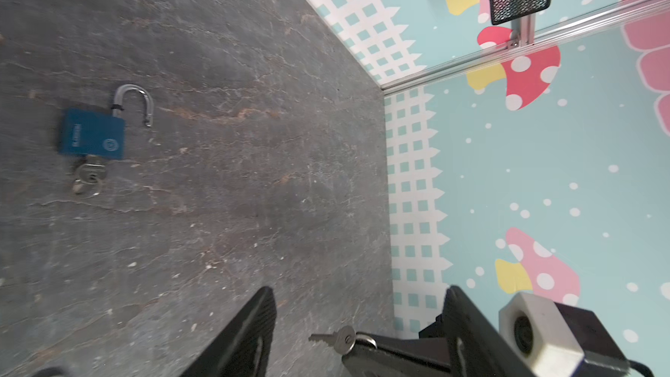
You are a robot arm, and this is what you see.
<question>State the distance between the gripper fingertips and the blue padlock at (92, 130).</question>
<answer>0.259 m</answer>
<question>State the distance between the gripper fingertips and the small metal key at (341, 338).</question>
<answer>0.098 m</answer>
